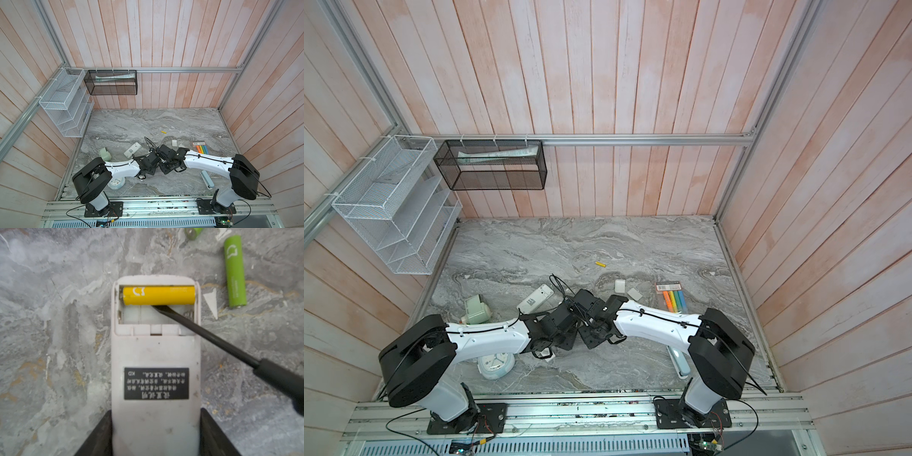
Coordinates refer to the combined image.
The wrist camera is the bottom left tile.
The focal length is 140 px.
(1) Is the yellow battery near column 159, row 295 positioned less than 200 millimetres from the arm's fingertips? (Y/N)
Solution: Y
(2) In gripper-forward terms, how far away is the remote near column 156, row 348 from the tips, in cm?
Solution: 0.8 centimetres
